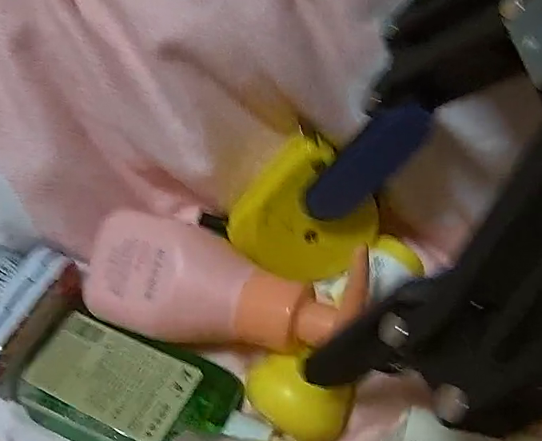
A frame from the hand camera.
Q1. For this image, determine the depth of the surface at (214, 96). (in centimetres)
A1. 20.3 centimetres

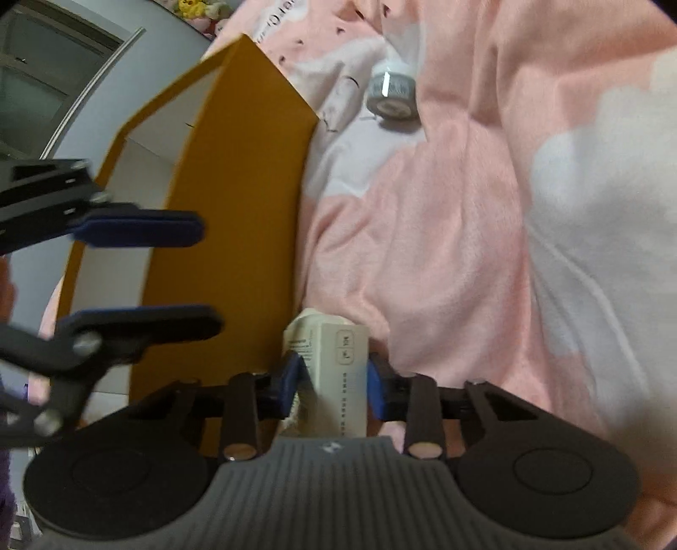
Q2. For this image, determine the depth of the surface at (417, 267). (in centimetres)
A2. 14.3 centimetres

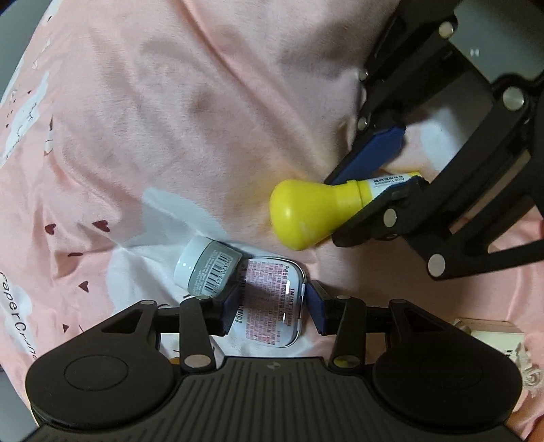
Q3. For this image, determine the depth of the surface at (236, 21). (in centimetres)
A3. 7.7 centimetres

